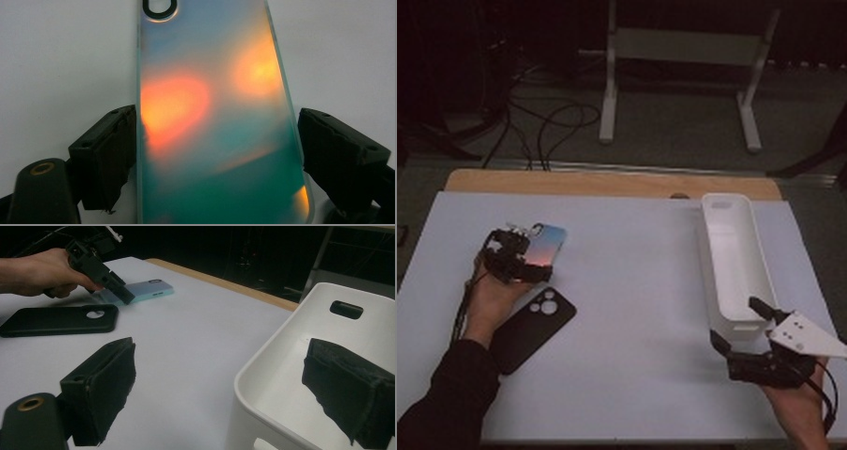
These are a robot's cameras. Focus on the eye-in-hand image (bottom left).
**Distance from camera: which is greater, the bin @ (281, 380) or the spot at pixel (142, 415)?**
bin @ (281, 380)

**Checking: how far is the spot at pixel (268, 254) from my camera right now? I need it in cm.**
193.9

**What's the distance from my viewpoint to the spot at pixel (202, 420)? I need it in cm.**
21.5

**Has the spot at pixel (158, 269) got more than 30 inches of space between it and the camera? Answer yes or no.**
no

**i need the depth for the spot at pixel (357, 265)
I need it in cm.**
150.1

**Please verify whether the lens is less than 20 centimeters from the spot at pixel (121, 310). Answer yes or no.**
no

